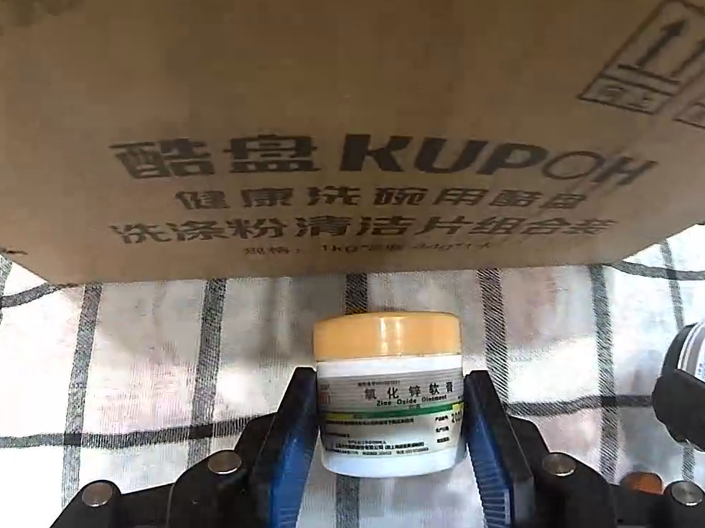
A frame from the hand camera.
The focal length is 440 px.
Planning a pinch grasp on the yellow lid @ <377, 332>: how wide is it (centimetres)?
About 1.1 centimetres
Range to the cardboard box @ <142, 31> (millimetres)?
About 38 millimetres
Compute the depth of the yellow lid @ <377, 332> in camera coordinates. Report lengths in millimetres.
About 106 millimetres
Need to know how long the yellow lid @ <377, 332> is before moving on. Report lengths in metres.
About 0.038 metres
